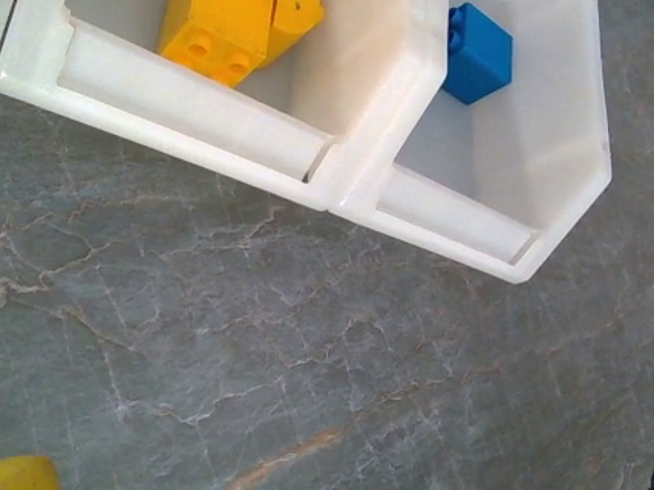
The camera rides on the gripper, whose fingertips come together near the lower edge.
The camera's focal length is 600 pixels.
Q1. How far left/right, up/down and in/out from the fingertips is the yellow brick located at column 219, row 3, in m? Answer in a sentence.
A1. My fingers reach the yellow brick located at column 219, row 3 once I move 0.049 metres to the left, 0.061 metres up and 0.167 metres forward.

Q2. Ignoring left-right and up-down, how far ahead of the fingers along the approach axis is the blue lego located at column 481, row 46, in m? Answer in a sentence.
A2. Measured along the approach axis, the fingertips are short of the blue lego located at column 481, row 46 by 0.265 metres.

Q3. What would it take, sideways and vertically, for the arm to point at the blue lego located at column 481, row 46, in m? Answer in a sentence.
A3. Aligning the claw with the blue lego located at column 481, row 46 in the end effector's frame takes 0.067 metres to the right and 0.036 metres up.

